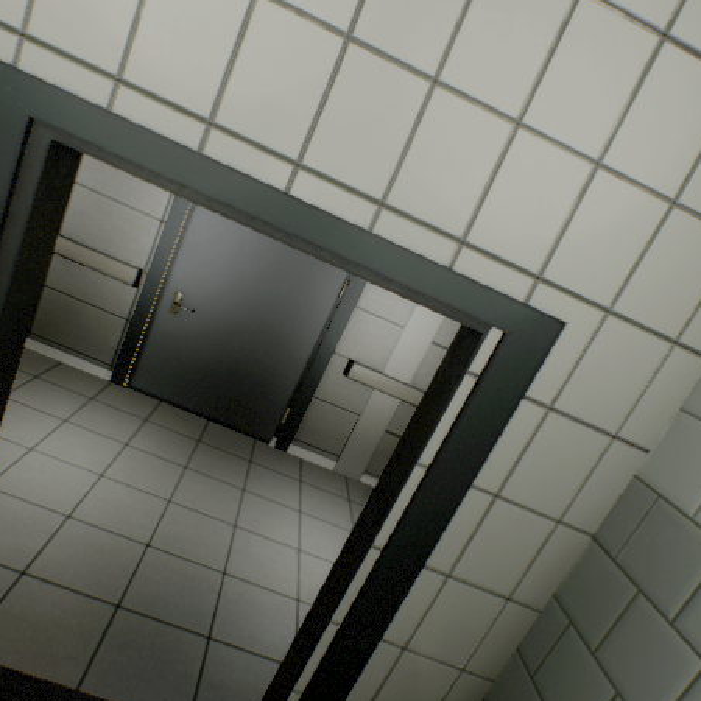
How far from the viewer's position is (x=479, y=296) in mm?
1474

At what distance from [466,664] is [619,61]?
197 cm

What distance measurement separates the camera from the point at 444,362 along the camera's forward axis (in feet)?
5.64

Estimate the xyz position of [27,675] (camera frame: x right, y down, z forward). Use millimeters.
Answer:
(-1336, 1341, 1928)

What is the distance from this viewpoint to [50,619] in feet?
7.28

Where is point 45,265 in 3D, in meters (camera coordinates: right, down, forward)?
(-0.98, -0.27, 1.53)

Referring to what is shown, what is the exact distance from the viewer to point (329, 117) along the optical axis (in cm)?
134

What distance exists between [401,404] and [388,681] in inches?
128

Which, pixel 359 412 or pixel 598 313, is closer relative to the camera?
pixel 598 313

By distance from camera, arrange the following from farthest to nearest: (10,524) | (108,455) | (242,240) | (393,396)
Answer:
1. (393,396)
2. (242,240)
3. (108,455)
4. (10,524)

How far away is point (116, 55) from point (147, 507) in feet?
9.24

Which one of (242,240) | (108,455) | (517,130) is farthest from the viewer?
(242,240)

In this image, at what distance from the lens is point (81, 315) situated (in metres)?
4.50

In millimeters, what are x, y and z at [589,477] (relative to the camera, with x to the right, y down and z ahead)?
(765, 413, 1678)

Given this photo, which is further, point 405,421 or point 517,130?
point 405,421

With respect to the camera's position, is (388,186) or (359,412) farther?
(359,412)

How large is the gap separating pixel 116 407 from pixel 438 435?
11.7ft

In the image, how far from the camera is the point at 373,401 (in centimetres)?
493

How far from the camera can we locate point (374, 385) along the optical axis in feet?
16.0

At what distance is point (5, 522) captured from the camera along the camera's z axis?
2589 mm

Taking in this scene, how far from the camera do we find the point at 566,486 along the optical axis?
168 centimetres

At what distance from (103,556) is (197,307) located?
2.43 metres

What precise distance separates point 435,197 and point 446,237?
0.12 m
